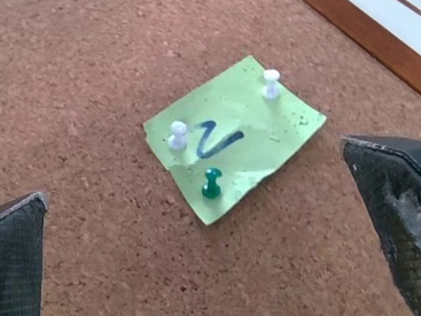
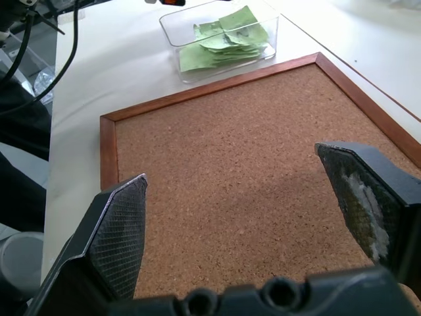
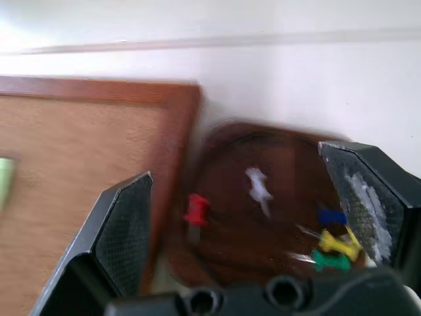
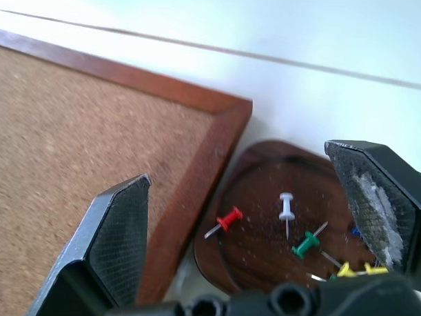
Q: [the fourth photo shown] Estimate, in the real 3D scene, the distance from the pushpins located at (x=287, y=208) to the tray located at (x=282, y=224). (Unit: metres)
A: 0.010 metres
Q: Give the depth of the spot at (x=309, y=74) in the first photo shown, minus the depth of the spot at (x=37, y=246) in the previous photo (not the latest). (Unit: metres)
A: 0.075 metres
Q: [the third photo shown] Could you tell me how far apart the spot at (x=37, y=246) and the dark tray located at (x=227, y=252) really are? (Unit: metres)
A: 0.122 metres
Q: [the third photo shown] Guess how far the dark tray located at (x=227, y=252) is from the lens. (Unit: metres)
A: 0.145 metres
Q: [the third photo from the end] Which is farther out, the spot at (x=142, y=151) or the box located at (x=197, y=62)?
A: The box located at (x=197, y=62)
